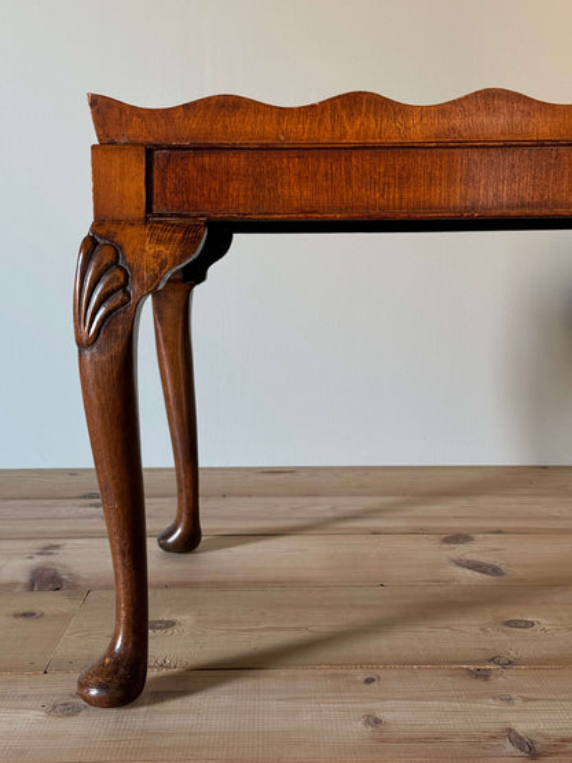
<question>What is the depth value of the carved shell motif? In centimeters, please. Return JSON.</question>
<answer>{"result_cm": 96.7}</answer>
